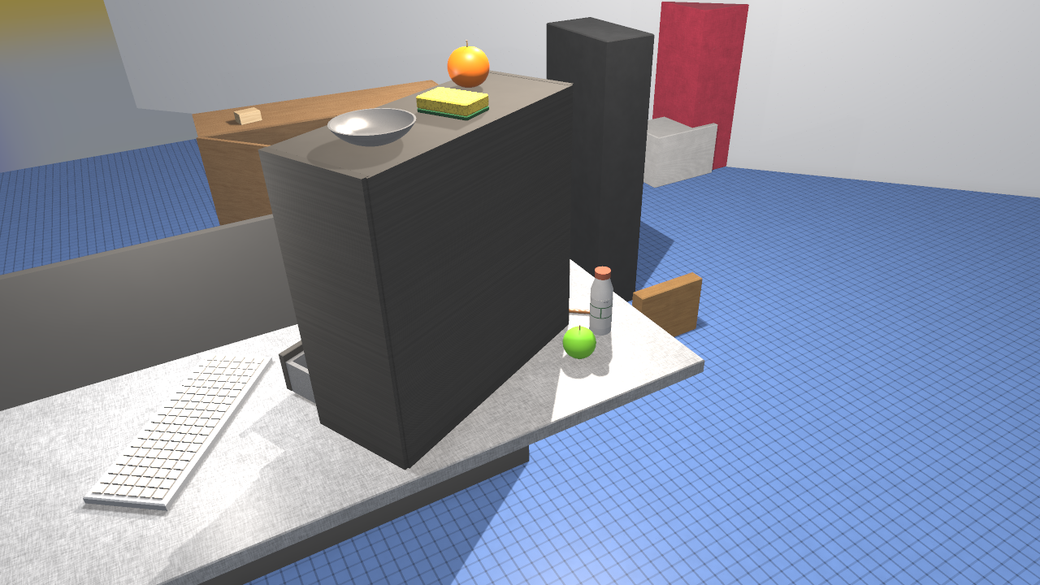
Q: Which sits in front relative to the camera, the sponge @ (452, 103) or the bottle @ (601, 302)?
A: the sponge
Q: distance camera the bowl @ (372, 125)
A: approximately 3.2 ft
Q: Along the viewing direction, how far away is the keyboard @ (179, 434)?
A: approximately 3.7 ft
Q: What is the distance between the bottle @ (601, 302) and the keyboard @ (179, 434), measured point to point?
A: approximately 2.5 ft
Q: Estimate the camera's range to the point at (324, 361).
A: approximately 3.5 ft
Q: What distance is the point at (292, 130) from the camera at?
A: approximately 8.3 ft
Q: From the camera, how far is the point at (193, 387)?
A: approximately 4.1 ft
Q: Compute the depth difference, the point at (644, 485) minus the point at (65, 314).
A: approximately 2.6 ft
